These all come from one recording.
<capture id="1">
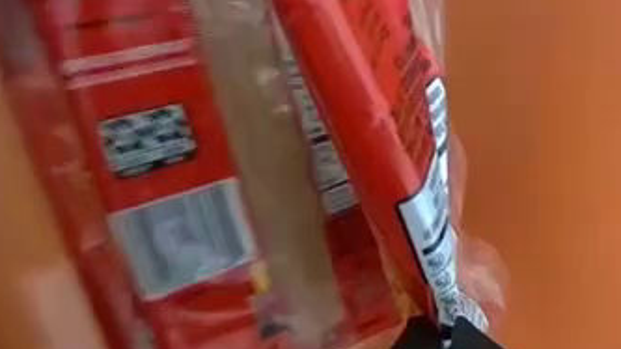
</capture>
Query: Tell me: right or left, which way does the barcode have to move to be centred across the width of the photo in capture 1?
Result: Right.
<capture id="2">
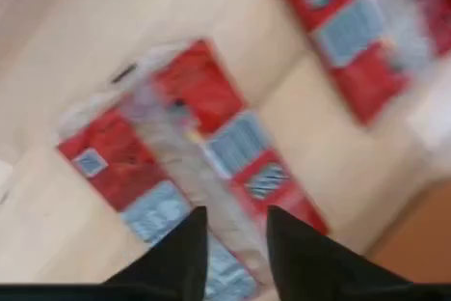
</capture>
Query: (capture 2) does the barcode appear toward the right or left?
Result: Right.
